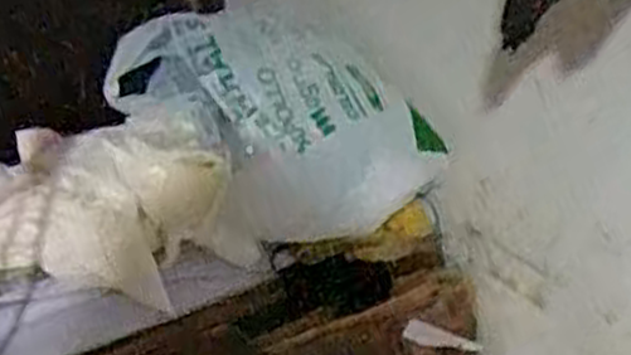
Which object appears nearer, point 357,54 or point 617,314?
point 617,314

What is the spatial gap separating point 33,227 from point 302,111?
1.050ft

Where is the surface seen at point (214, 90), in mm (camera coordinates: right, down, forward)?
(-112, -96, 1127)

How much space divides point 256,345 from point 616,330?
0.37 meters

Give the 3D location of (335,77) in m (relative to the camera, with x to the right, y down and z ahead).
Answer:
(0.022, -0.110, 1.140)

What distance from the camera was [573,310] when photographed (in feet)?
3.56

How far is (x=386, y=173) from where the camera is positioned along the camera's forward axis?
3.573 ft

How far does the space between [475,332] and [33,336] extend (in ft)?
1.67

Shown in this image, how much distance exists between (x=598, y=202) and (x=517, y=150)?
4.43 inches

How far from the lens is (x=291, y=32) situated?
1154mm

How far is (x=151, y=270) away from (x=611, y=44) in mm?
501

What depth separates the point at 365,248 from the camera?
116.2 centimetres

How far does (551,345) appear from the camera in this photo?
3.653 ft

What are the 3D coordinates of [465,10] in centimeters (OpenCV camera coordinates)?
(15.9, -17.6, 109.9)

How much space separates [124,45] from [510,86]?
0.42m

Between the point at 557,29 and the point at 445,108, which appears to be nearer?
the point at 557,29

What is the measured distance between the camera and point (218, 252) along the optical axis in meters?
1.07

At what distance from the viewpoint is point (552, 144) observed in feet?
3.49

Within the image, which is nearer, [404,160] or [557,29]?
[557,29]

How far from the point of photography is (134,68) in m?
1.17

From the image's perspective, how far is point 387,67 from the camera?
1180mm
